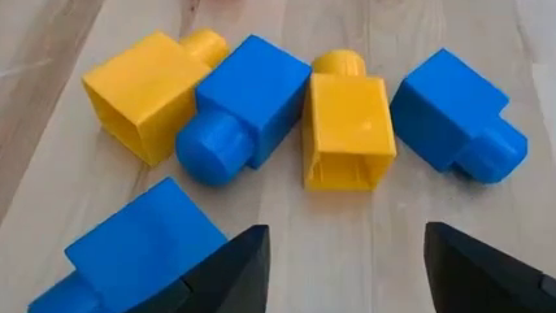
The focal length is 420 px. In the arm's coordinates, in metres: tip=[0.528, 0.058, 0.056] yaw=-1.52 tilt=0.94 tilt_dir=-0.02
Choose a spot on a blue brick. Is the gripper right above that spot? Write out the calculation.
Blue brick: at (142, 256)
Where the gripper would land: (319, 300)
Gap right in the picture ≈ -0.057 m
Gap up in the picture ≈ 0.002 m
Picture right, in the arm's axes = (cos(yaw), sin(yaw)) = (cos(-1.52), sin(-1.52)) = (0.051, -0.999)
Picture up, in the arm's axes = (-sin(yaw), cos(yaw)) = (0.999, 0.051)
Move = gap right · picture right + gap up · picture up = -0.057 · (0.051, -0.999) + 0.002 · (0.999, 0.051) = (-0.001, 0.057) m
Goal = tip + move = (0.528, 0.058) + (-0.001, 0.057) = (0.527, 0.115) m
Distance to move = √((-0.001)² + 0.057²) = 0.057 m
Lined up (within 0.02 m)? 0.057 ≥ 0.02, so no
